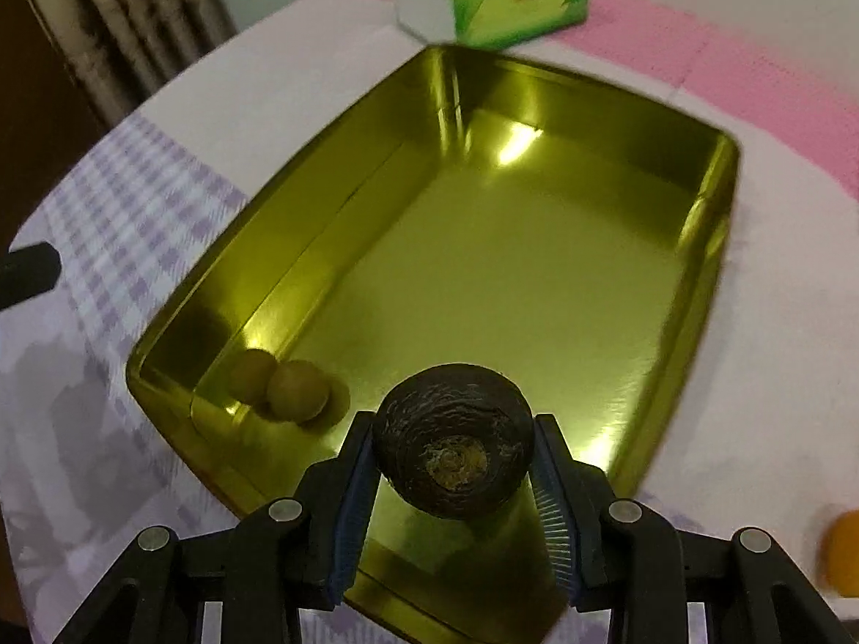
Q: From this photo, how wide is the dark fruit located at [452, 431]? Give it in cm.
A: 4.0 centimetres
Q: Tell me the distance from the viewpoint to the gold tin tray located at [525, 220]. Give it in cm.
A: 21.4 centimetres
